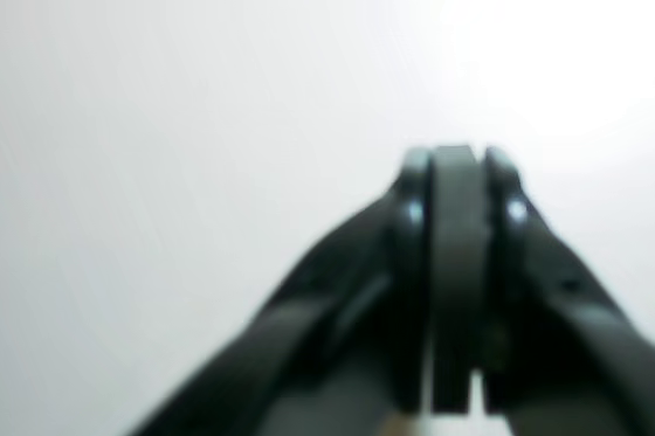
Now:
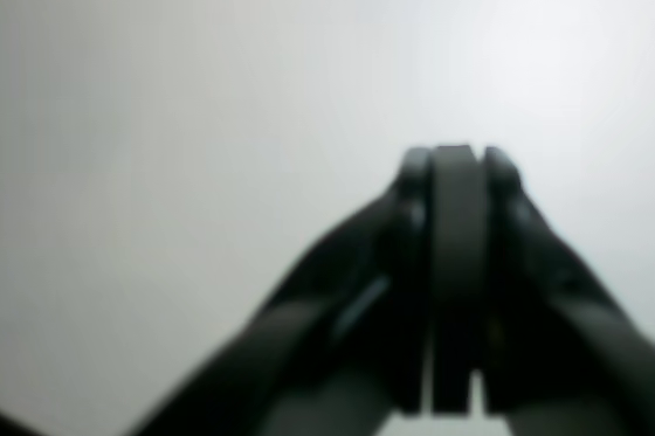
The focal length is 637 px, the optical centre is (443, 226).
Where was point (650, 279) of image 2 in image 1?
[650, 261]
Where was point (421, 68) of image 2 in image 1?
[350, 72]
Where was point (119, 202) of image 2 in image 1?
[56, 279]
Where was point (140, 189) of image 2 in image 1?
[75, 262]
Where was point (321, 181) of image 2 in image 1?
[256, 218]
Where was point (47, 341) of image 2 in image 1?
out of view
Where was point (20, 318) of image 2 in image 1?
out of view
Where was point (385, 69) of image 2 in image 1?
[311, 82]
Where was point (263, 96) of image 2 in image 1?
[186, 138]
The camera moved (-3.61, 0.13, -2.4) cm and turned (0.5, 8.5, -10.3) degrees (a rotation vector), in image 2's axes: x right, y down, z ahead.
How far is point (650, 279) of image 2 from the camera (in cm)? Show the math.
Same point in image 1: (650, 261)
Lens distortion: small
Corrected for the turn = (650, 261) rotated by (-0.5, -8.5, 10.3) degrees = (541, 292)
Disparity in x = 541 - 650 = -109 px
Pixels from centre = 541 - 443 = 98 px
Depth = (focal length × move right - pixels from centre × move ahead) / disparity = (637 × (-3.61) - 98 × (-2.4)) / (-109) = (-2299.57 - (-235.2)) / (-109) = -2064.37 / (-109) = 18.9 cm
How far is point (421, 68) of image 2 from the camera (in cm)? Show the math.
Same point in image 1: (350, 72)
Lens distortion: small
Corrected for the turn = (350, 72) rotated by (-0.5, -8.5, 10.3) degrees = (281, 50)
Disparity in x = 281 - 421 = -140 px
Pixels from centre = 281 - 443 = -162 px
Depth = (focal length × move right - pixels from centre × move ahead) / disparity = (637 × (-3.61) - (-162) × (-2.4)) / (-140) = (-2299.57 - 388.8) / (-140) = -2688.37 / (-140) = 19.2 cm
